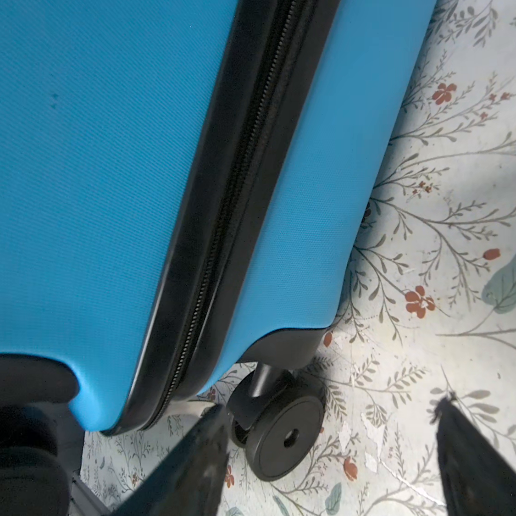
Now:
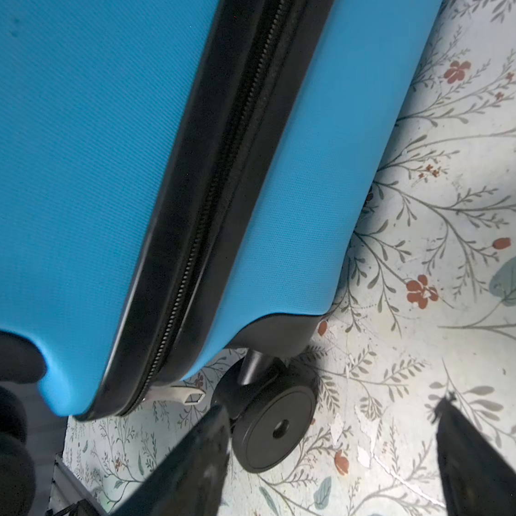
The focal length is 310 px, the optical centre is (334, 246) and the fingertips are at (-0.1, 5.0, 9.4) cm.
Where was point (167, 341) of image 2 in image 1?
[185, 358]
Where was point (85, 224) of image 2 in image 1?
[113, 258]
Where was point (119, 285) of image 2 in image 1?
[141, 312]
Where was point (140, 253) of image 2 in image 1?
[160, 279]
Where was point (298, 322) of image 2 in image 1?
[304, 336]
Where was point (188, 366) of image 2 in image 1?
[204, 380]
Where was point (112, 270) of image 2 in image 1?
[135, 298]
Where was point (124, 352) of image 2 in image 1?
[147, 369]
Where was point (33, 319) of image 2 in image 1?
[69, 346]
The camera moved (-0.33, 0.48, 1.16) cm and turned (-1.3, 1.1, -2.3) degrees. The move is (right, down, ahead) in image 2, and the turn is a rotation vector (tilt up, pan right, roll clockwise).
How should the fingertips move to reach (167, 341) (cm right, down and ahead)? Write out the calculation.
In image 1: (185, 358)
Lens distortion: small
With the camera's turn undone = (185, 358) rotated by (1.3, -1.1, 2.3) degrees = (175, 345)
Parallax in x = 175 - 167 = 8 px, too small to triangulate
Depth ≈ 11.8 cm
Right of the camera ≈ -6.4 cm
Down from the camera ≈ 3.4 cm
From the fingertips = (right, down, depth) - fingertips = (-6.4, 3.4, 11.8) - (-0.1, 5.0, 9.4) = (-6.3, -1.6, 2.4) cm
If I closed now, would that point be between the fingertips? no
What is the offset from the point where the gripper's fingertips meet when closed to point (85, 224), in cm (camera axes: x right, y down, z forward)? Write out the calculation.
In image 1: (113, 258)
Lens distortion: small, but non-square pixels can throw off triangulation
Depth ≈ 9.2 cm
Right of the camera = (x - centre x) * depth / focal length = (85 - 334) * 9.2 / 310 = -7.4 cm
Down from the camera = (y - centre y) * depth / focal length = (224 - 246) * 9.2 / 310 = -0.7 cm
From the fingertips = (right, down, depth) - fingertips = (-7.4, -0.7, 9.2) - (-0.1, 5.0, 9.4) = (-7.3, -5.7, -0.2) cm
If I closed now, would that point be between the fingertips? no
